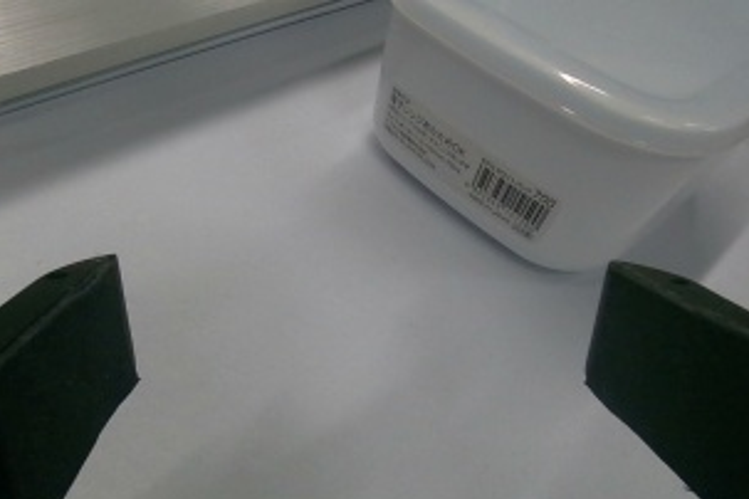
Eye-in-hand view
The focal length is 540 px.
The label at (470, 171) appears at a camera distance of 17.3cm.
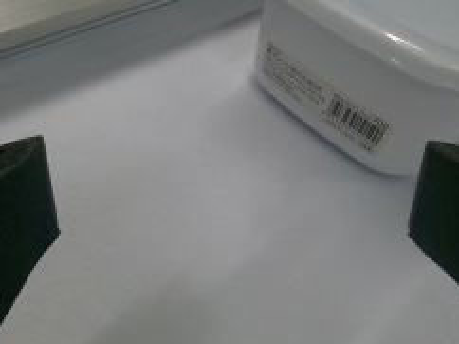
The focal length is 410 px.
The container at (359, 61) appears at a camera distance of 16.0cm.
